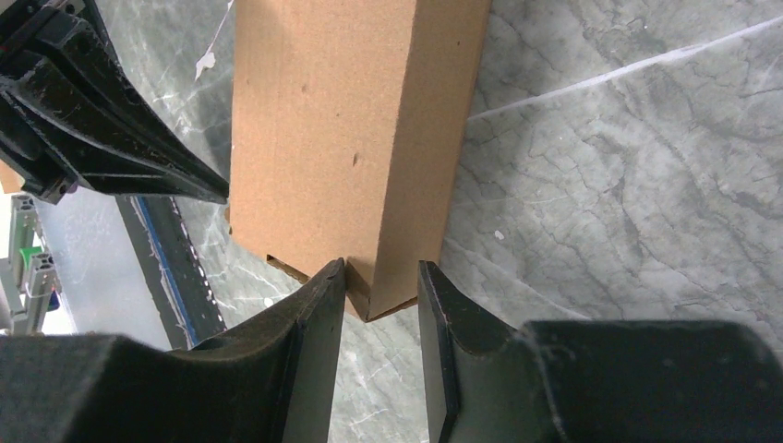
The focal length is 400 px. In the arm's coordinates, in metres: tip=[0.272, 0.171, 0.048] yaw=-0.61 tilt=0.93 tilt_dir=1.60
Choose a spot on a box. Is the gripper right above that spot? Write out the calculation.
Box: pixel (355, 74)
Where the gripper would land: (383, 269)
Gap right in the picture ≈ -0.003 m
Gap up in the picture ≈ 0.069 m
Picture right, in the arm's axes = (cos(yaw), sin(yaw)) = (cos(-0.61), sin(-0.61)) = (0.820, -0.573)
Picture up, in the arm's axes = (-sin(yaw), cos(yaw)) = (0.573, 0.820)
Move = gap right × picture right + gap up × picture up = -0.003 × (0.820, -0.573) + 0.069 × (0.573, 0.820) = (0.037, 0.058) m
New position = tip + move = (0.272, 0.171) + (0.037, 0.058) = (0.309, 0.229) m
Distance to move = √(0.037² + 0.058²) = 0.069 m
Lined up (within 0.02 m)? 0.069 ≥ 0.02, so no
